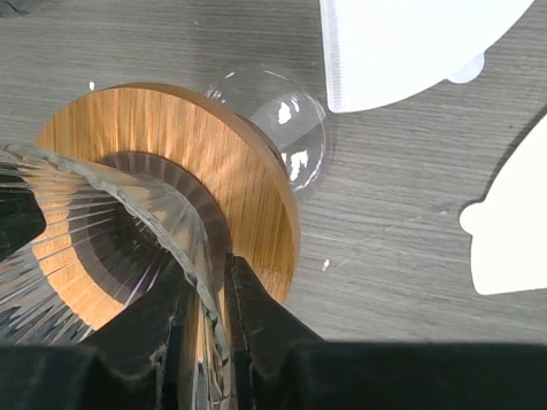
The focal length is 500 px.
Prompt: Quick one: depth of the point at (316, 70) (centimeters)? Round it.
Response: 27

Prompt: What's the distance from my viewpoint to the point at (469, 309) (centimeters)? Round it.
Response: 31

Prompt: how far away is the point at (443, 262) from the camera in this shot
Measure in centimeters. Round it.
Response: 30

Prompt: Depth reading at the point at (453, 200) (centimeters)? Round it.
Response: 28

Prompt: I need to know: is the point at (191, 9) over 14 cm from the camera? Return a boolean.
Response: True

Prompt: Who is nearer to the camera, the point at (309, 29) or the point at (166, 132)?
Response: point at (166, 132)

